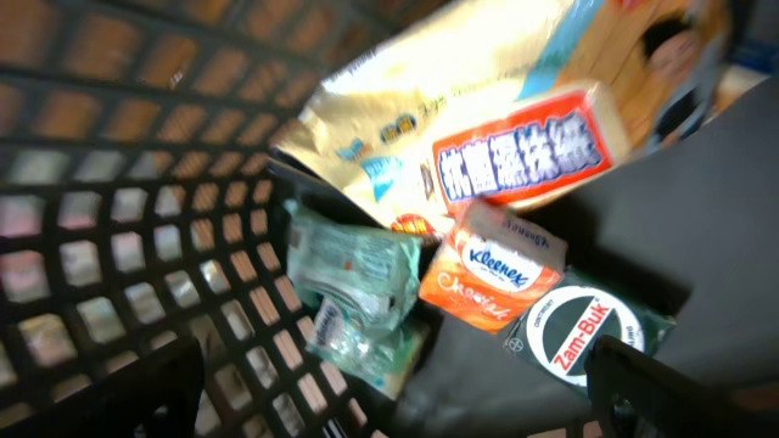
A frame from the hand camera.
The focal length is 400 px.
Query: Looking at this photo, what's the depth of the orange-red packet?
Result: around 18.6 cm
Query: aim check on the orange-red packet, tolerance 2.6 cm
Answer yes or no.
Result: no
